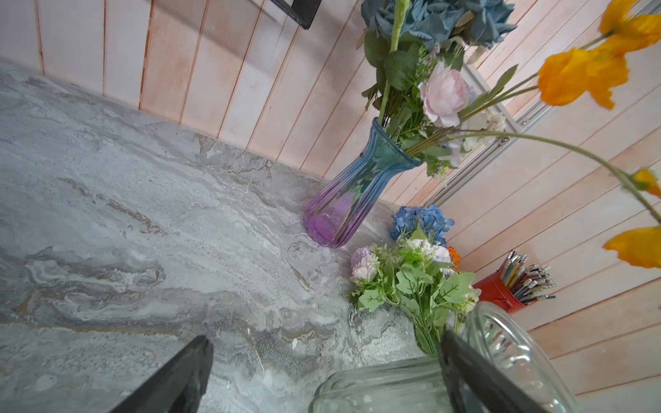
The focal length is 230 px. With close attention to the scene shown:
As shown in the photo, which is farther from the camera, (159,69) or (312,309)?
(159,69)

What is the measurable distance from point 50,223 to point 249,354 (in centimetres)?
23.9

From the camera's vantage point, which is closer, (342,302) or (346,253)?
(342,302)

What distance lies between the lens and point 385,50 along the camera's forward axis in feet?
1.06

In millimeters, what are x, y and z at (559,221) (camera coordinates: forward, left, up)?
(594, -605, -24)

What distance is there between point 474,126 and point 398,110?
0.10 meters

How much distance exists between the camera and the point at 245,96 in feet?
1.50

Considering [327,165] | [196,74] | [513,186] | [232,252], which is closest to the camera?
[232,252]

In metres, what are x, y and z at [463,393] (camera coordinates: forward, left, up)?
(0.083, -0.050, -0.061)

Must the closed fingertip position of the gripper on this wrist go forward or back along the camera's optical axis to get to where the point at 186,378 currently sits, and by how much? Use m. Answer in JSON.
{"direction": "back", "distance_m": 0.021}

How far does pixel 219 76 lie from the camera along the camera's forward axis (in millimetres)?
423

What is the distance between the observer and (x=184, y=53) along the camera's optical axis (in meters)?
0.39

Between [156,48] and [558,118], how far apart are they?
960mm

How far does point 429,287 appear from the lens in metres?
0.40

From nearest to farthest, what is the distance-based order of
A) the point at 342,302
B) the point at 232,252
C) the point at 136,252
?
1. the point at 136,252
2. the point at 232,252
3. the point at 342,302

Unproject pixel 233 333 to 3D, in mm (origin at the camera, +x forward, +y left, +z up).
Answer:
(262, 104, -129)

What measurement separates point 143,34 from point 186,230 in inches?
11.85

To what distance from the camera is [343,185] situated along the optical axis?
39.3 centimetres

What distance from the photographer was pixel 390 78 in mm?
299

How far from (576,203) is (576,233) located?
7.1cm

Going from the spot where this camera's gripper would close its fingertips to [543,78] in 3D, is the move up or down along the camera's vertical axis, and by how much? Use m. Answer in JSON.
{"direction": "up", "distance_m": 0.151}

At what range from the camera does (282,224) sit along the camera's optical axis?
418 millimetres

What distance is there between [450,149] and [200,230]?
0.35 metres

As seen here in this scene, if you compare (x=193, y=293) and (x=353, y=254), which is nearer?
(x=193, y=293)

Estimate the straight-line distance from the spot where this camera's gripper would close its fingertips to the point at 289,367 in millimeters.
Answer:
218

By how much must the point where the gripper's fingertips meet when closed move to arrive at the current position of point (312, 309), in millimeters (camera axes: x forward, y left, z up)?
(245, 19, -84)

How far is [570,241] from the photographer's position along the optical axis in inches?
22.49
